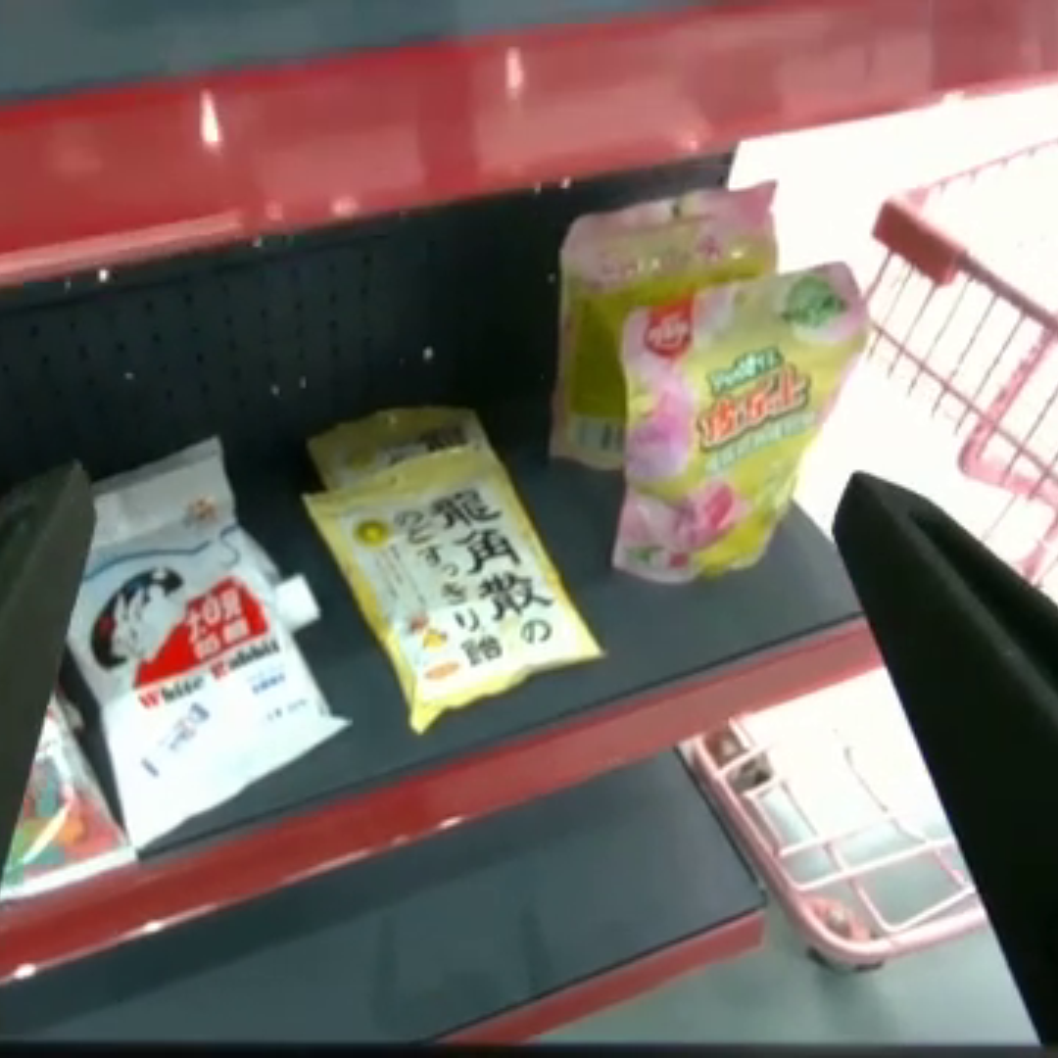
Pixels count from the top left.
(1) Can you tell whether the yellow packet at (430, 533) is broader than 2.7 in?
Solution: yes
